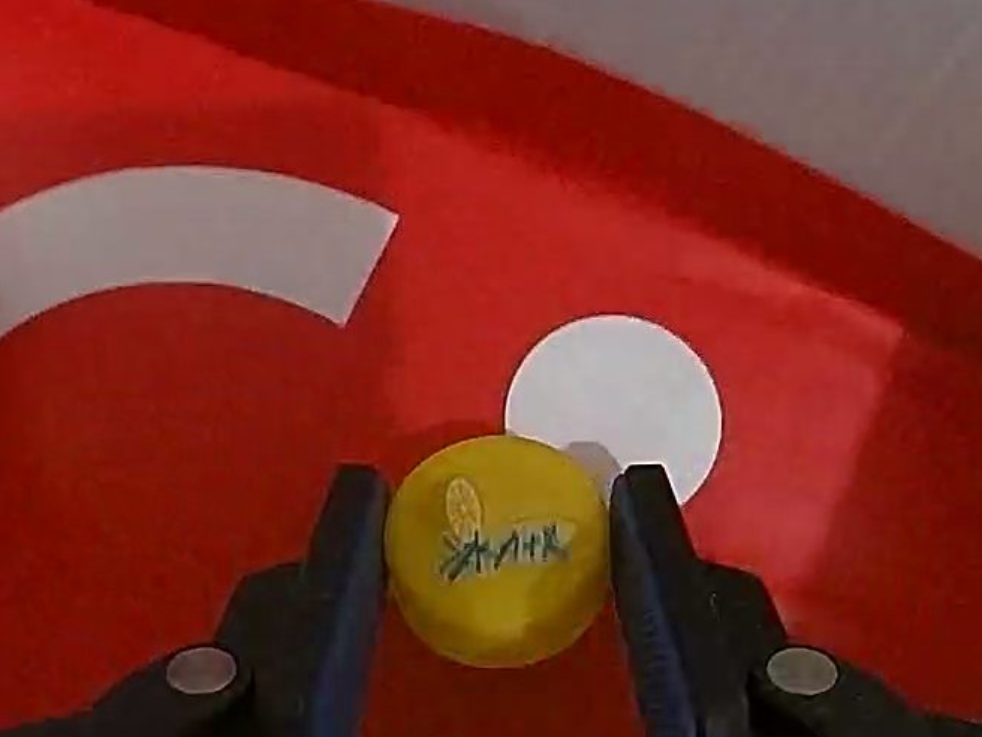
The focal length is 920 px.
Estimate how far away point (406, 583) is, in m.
0.108
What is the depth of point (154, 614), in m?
0.125
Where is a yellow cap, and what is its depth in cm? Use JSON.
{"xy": [496, 566], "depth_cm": 10.7}
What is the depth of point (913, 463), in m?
0.138
